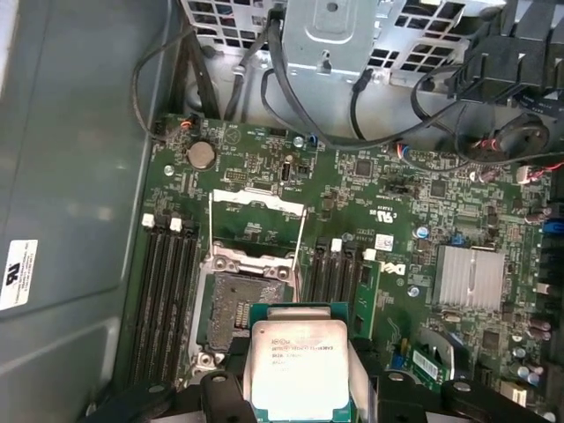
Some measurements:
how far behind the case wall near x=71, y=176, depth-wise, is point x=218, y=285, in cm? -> Point x=218, y=285 is 7.5 centimeters farther back.
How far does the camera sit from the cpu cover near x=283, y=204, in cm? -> It's roughly 26.4 centimeters from the lens.
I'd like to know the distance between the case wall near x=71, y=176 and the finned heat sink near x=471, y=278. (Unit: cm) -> I get 26.4 centimeters.
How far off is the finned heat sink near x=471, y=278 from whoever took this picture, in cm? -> Maybe 24.9 centimeters.
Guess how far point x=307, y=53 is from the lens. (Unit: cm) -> Approximately 18.7 centimeters.
